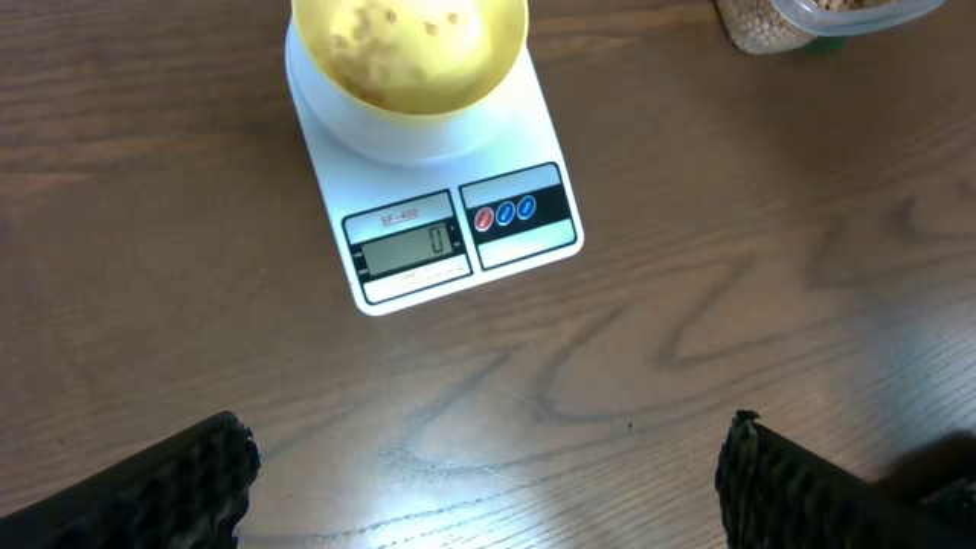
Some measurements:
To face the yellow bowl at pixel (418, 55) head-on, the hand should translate forty-three millimetres left and sixty millimetres up.
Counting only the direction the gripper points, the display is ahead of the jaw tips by two hundred ten millimetres.
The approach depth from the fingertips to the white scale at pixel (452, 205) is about two hundred twenty-five millimetres.
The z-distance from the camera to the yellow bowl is two hundred ninety millimetres.
